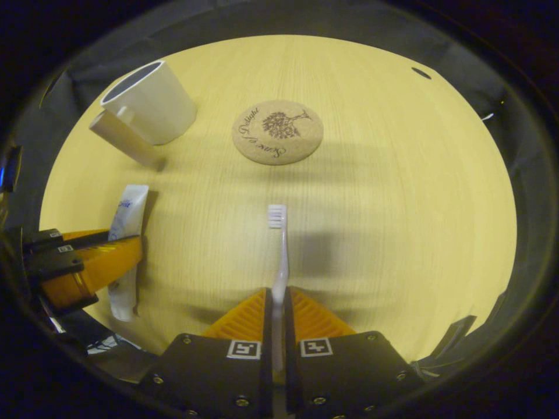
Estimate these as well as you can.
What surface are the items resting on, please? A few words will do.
A light wooden tabletop
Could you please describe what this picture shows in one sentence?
A wide-angle view of a light wooden table shows a gripper holding a toothbrush, with a second gripper at a white tube on the left, and a white mug and a round cork coaster further back.
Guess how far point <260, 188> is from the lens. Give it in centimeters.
14.7
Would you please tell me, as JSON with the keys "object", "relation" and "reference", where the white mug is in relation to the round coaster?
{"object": "white mug", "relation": "to the left of", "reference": "round coaster"}
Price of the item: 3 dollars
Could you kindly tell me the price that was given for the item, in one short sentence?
The price given is 3 dollars.
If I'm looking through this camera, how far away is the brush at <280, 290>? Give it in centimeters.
12.6
